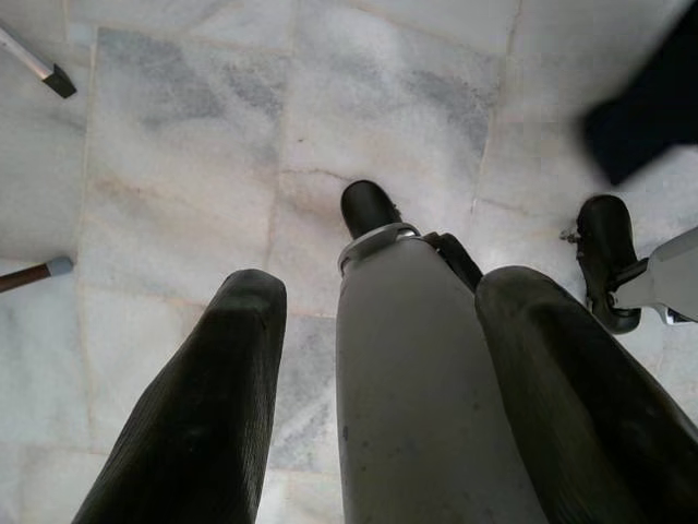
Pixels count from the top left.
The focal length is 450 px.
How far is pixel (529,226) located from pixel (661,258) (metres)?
approx. 0.176m
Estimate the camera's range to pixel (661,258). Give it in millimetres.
approx. 479mm
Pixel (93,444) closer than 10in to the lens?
no
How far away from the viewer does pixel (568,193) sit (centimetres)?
approx. 62.0cm
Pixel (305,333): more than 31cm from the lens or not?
yes
